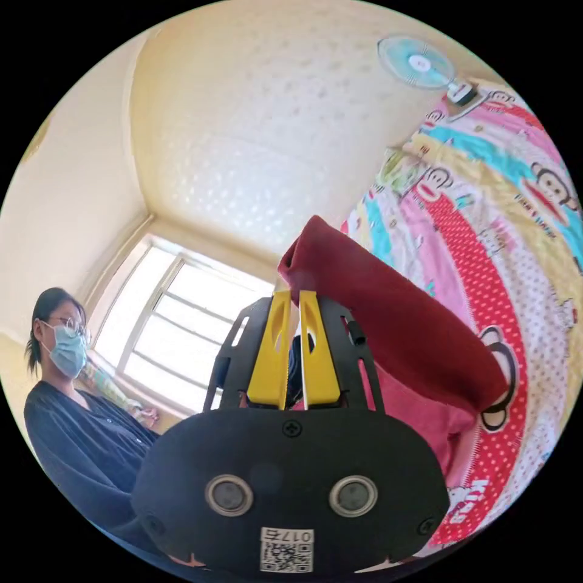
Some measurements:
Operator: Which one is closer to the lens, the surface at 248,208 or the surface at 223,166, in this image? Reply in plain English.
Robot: Comparing how far the surface at 248,208 and the surface at 223,166 are from the camera, the nearer is the surface at 223,166.
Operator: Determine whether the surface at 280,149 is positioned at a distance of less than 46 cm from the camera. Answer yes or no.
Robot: No
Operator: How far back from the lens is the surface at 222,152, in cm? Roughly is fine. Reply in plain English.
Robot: Measured from the camera, the surface at 222,152 is 83 cm away.
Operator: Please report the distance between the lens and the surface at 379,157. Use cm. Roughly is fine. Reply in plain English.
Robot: Relative to the camera, the surface at 379,157 sits at a depth of 67 cm.
